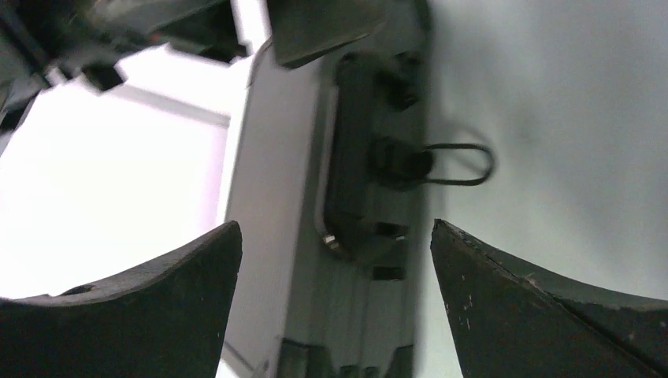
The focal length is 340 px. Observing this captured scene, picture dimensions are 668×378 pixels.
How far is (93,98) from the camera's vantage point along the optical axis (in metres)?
0.820

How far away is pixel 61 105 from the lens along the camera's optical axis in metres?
0.778

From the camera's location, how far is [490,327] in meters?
0.093

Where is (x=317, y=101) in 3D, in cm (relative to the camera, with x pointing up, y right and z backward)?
(5.3, -1.2, -20.4)

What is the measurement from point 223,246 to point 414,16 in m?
0.234

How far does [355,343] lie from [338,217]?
76 mm

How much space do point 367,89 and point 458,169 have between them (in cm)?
7.9

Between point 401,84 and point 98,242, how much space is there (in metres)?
0.774

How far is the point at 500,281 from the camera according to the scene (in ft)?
0.286

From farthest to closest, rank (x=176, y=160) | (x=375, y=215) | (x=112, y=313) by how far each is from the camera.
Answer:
1. (x=176, y=160)
2. (x=375, y=215)
3. (x=112, y=313)

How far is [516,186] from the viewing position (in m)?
0.188

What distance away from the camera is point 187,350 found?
0.096 meters

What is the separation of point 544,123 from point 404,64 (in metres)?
0.099

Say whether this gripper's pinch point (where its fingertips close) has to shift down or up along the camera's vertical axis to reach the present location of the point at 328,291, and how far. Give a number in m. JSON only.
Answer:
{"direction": "down", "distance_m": 0.040}

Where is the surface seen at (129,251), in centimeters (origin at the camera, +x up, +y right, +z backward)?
(-13.7, -46.5, -75.5)

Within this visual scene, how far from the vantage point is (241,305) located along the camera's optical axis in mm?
215

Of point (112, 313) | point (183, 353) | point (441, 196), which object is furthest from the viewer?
point (441, 196)

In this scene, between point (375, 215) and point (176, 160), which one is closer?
point (375, 215)

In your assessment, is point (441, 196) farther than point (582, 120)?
Yes

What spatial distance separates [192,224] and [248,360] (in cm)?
72.4

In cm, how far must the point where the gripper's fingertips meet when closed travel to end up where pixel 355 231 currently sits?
5.1

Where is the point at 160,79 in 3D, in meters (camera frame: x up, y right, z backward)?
(0.276, -0.437, -0.833)

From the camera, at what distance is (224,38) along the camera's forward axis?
205 millimetres

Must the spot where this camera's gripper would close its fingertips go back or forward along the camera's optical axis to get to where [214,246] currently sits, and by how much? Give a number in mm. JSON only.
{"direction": "back", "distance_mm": 32}

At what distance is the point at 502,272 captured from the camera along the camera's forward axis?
8.9cm

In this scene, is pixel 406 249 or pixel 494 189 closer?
pixel 494 189

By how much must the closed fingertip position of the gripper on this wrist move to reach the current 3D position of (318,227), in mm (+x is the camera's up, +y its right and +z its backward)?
(-4, -10, -44)
